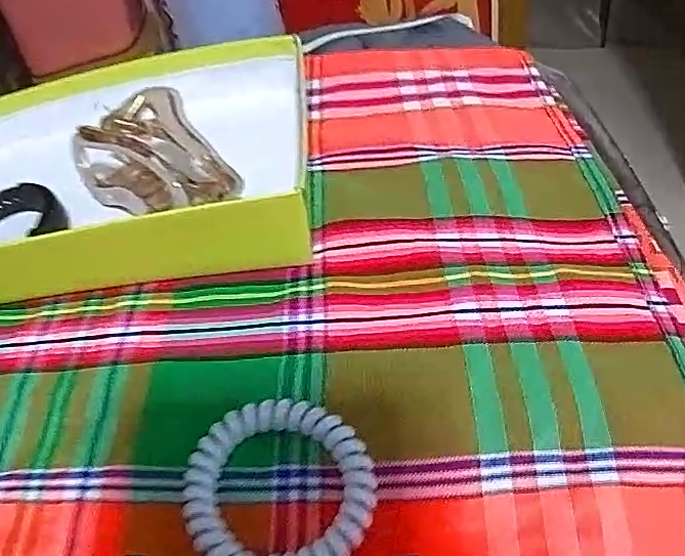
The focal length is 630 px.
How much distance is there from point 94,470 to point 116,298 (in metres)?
0.079

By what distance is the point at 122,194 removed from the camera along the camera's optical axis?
26.6cm

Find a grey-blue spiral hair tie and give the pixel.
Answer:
(354,478)

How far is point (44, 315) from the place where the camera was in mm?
231

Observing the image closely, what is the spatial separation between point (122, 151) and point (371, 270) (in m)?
0.105

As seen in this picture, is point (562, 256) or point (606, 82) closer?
point (562, 256)

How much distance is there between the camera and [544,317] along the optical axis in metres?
0.206

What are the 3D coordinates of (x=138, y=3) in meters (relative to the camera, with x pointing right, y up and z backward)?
(-0.310, 0.464, -0.927)

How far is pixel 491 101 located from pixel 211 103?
0.150 metres

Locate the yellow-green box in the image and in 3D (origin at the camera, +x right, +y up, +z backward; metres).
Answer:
(68, 263), at (-0.103, 0.009, -0.225)

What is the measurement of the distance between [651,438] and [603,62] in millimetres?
1669

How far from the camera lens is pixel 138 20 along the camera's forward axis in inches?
36.99

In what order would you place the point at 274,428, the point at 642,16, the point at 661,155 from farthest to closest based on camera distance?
the point at 642,16 → the point at 661,155 → the point at 274,428

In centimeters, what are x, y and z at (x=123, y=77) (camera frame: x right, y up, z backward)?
(-11.8, 11.9, -33.1)

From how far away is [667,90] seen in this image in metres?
1.467

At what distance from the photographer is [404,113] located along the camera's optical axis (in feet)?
1.043

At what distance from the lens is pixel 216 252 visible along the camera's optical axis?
0.227 metres

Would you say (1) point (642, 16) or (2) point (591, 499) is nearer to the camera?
(2) point (591, 499)

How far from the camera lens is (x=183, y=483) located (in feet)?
0.556
